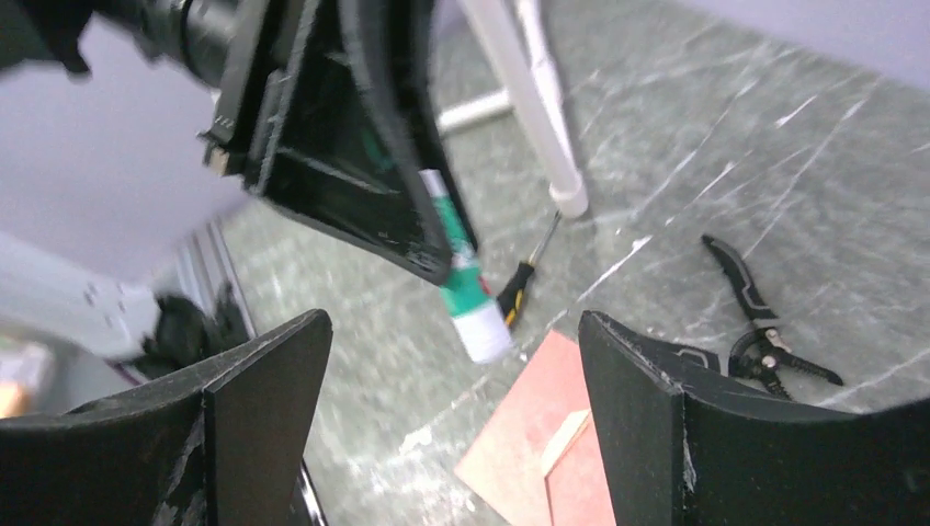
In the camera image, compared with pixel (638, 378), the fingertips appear higher.
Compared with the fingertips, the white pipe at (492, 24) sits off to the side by 18 millimetres to the right.
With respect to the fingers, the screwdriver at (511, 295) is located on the right.
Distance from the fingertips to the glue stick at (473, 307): 43 millimetres.
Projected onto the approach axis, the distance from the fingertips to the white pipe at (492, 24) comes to 252 millimetres.
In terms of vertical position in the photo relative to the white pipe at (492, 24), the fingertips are further down.
